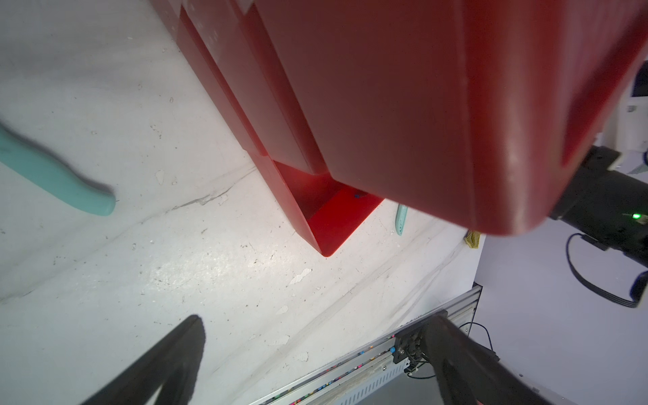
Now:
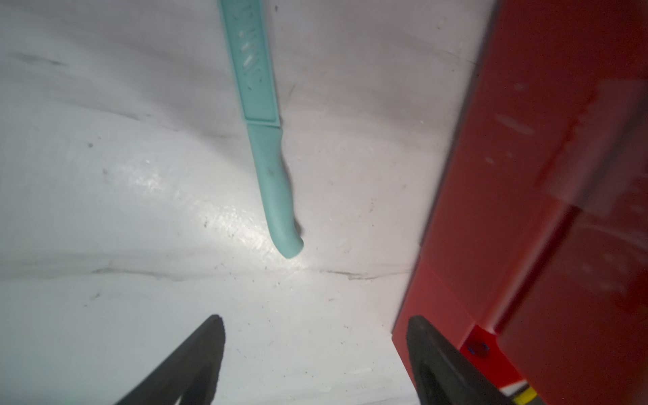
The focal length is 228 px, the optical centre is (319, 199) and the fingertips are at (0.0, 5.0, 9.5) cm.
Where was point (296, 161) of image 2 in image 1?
[38, 131]
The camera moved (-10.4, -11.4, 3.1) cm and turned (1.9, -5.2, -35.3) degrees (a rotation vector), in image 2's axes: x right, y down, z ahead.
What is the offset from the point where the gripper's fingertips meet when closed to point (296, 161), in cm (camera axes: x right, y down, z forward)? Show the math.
Same point in image 1: (38, 131)
Lens distortion: small
Without the rotation = (38, 131) rotated by (-1.9, 5.2, 35.3) degrees = (165, 16)
Disparity in y = 16 - 161 = -145 px
Pixels from centre = 16 - 199 = -183 px
Depth = (focal length * move down - pixels from centre * move ahead) / disparity = (228 * (-11.4) - (-183) * 3.1) / (-145) = (-2599.2 - (-567.3)) / (-145) = -2031.9 / (-145) = 14.0 cm
Right of the camera = (x - centre x) * depth / focal length = (296 - 319) * 14.0 / 228 = -1.4 cm
Down from the camera = (y - centre y) * depth / focal length = (161 - 199) * 14.0 / 228 = -2.3 cm
From the fingertips = (right, down, depth) - fingertips = (-1.4, -2.3, 14.0) - (0.0, 5.0, 9.5) = (-1.4, -7.3, 4.5) cm
Is that point where the fingertips would close? no
